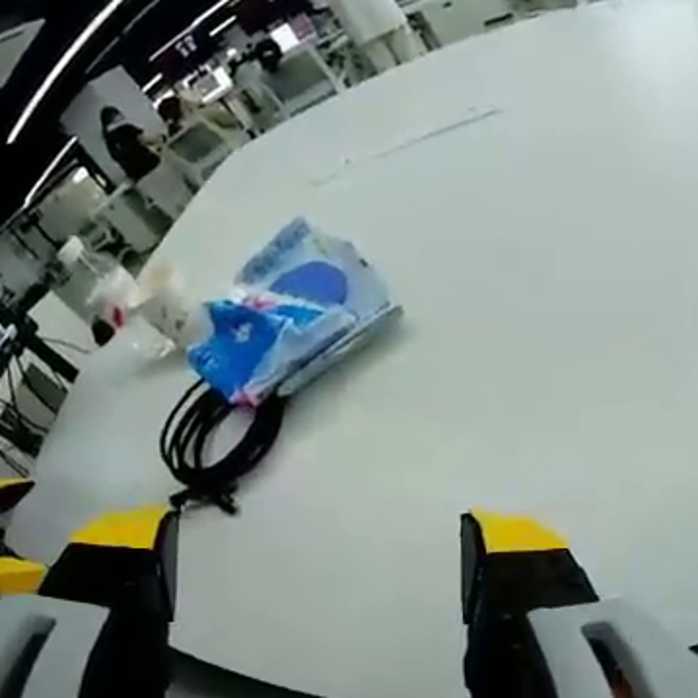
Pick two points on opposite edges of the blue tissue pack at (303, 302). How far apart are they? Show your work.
Real size ~ 16.8 cm
Edge pixels: (212, 385), (359, 253)
Size in the image = sqrt((359 - 212)**2 + (385 - 253)**2) = 198 px
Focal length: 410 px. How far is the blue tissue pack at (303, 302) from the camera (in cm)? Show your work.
Depth = focal length * real size / size in the image = 410 * 16.8 / 198 = 34.8 cm
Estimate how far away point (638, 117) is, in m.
0.278
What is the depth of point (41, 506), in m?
0.410
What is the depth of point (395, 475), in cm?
21.0
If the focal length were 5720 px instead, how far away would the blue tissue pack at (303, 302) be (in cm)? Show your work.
Depth = focal length * real size / size in the image = 5720 * 16.8 / 198 = 485.3 cm
